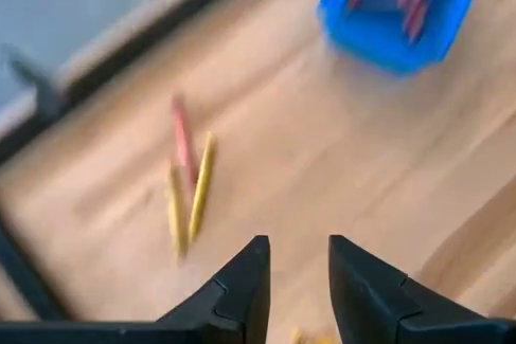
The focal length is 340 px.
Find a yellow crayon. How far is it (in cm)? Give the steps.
Location: (177, 232)
Edges: (170, 164), (180, 256)
Apparent size = √((180 - 170)² + (256 - 164)²) = 93 px
Real size ≈ 8.6 cm
Distance = focal length · real size / apparent size = 340 · 8.6 / 93 = 31.4 cm
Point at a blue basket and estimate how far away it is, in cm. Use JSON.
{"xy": [366, 32], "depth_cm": 28.8}
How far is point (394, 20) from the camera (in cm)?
33.9
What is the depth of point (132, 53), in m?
0.33
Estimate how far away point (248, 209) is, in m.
0.32
